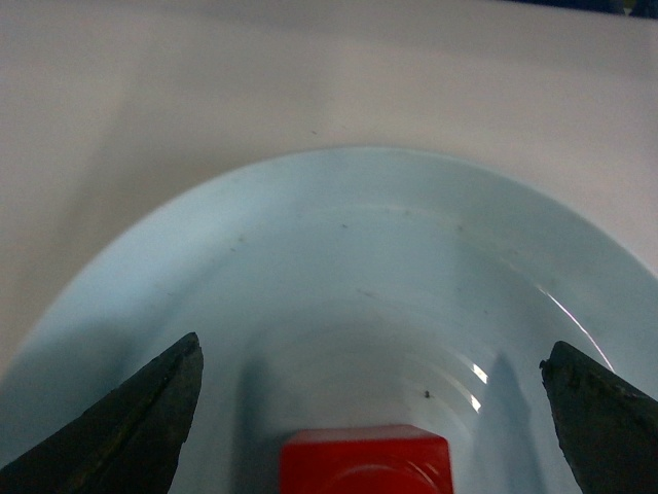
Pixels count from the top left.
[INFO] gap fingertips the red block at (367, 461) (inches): 1.0
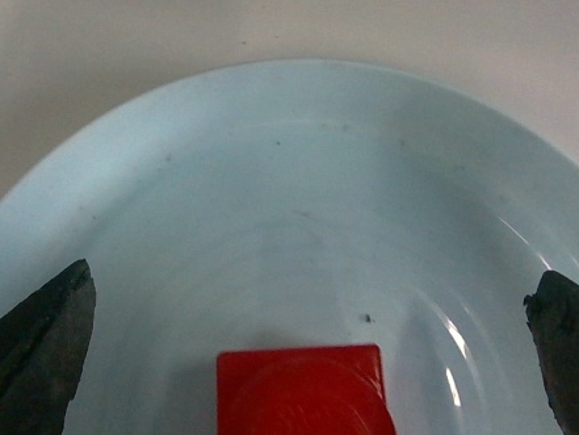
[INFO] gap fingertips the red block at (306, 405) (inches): 1.0
